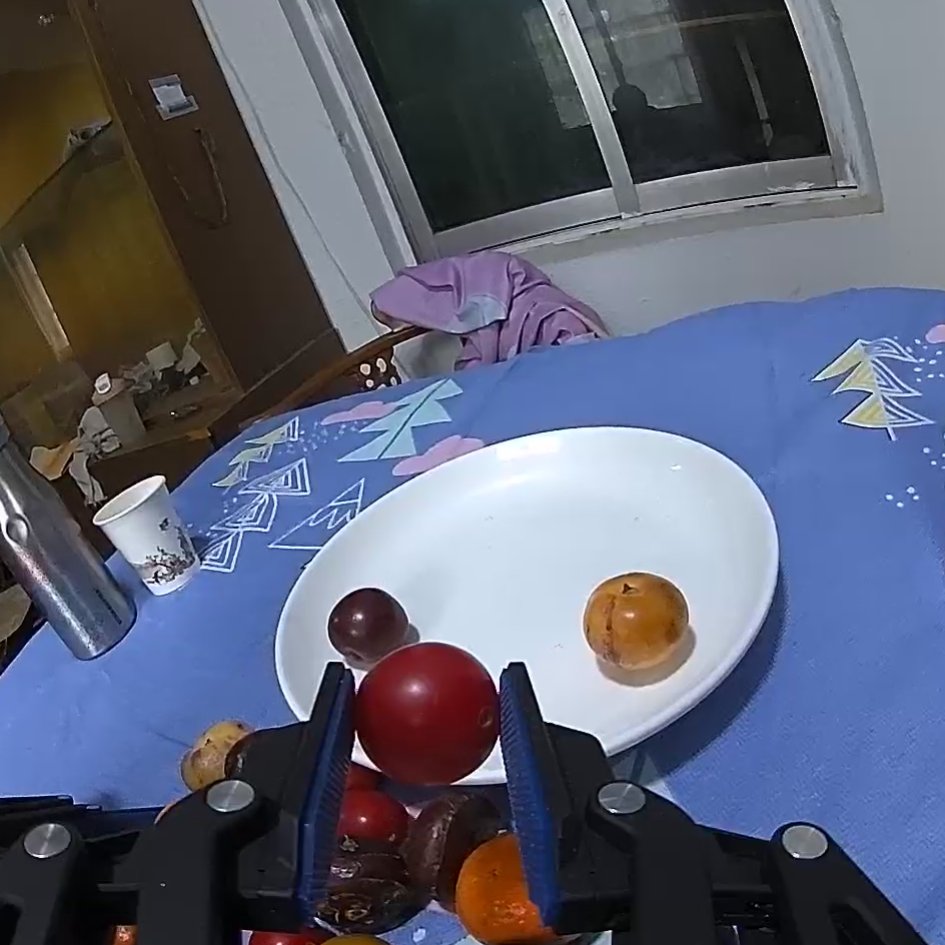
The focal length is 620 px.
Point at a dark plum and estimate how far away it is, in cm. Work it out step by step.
Location: (367, 625)
Endpoints: (333, 647), (400, 605)
Size in the image = sqrt((400 - 333)^2 + (647 - 605)^2) = 79 px
Actual size: about 4.0 cm
Depth = focal length * actual size / size in the image = 620 * 4.0 / 79 = 31.4 cm
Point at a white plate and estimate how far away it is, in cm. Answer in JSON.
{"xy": [526, 483], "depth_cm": 39.6}
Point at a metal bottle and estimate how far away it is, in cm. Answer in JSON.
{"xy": [40, 533], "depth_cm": 40.8}
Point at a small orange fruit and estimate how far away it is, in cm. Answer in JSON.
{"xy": [636, 623], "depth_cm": 23.2}
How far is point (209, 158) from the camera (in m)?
1.175
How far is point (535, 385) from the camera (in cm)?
54.2
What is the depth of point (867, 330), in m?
0.404
